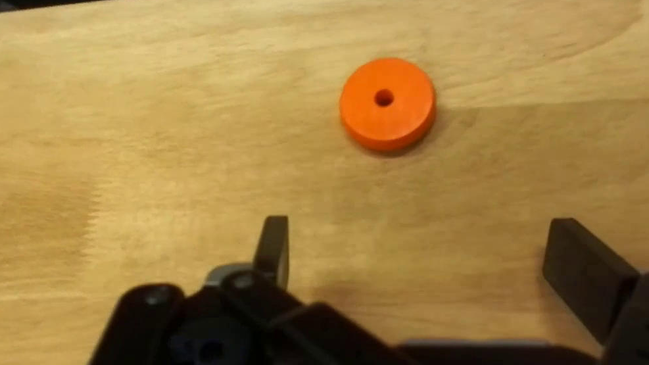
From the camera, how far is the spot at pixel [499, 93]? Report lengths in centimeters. 18.8
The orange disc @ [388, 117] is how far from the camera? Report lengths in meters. 0.183
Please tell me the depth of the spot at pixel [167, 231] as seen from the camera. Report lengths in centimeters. 20.1
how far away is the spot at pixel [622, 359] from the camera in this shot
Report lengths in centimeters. 8.2
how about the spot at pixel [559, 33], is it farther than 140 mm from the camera Yes
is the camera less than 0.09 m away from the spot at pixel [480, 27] No
